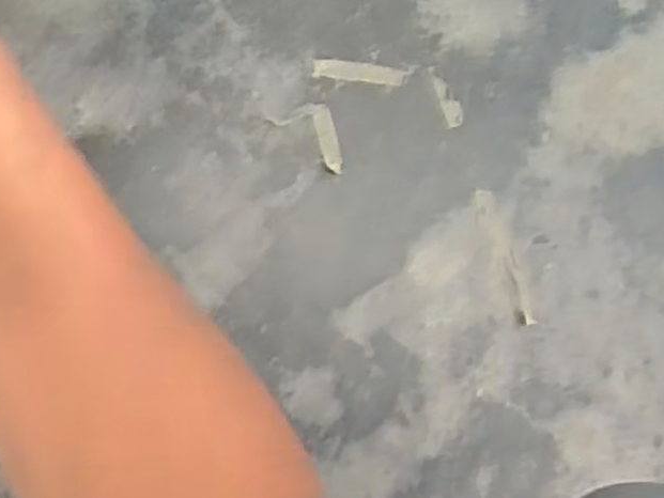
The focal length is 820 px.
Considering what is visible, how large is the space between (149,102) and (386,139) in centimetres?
18.0

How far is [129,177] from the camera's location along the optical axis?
1.946ft

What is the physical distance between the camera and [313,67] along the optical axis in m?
0.621

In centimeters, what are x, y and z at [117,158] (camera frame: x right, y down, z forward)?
(-15.4, -6.5, 58.7)

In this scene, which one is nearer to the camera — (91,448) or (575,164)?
(91,448)

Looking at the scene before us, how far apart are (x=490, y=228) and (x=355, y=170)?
0.115 meters

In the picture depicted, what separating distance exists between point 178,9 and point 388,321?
281mm

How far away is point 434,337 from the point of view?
2.059ft

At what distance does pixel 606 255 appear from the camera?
65.4cm

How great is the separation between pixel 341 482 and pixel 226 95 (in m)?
0.300

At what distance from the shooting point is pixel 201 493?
0.866 feet

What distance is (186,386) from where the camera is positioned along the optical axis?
270 millimetres

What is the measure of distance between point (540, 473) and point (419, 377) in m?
0.123

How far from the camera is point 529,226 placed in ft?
2.115

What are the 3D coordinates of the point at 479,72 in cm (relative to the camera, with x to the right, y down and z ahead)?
(11.5, -13.8, 63.9)

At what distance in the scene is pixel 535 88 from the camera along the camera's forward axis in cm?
64.8

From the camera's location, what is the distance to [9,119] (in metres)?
0.253

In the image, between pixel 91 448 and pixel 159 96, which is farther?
pixel 159 96

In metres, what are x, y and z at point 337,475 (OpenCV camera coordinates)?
(0.004, 0.169, 0.612)

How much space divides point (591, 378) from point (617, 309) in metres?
0.058
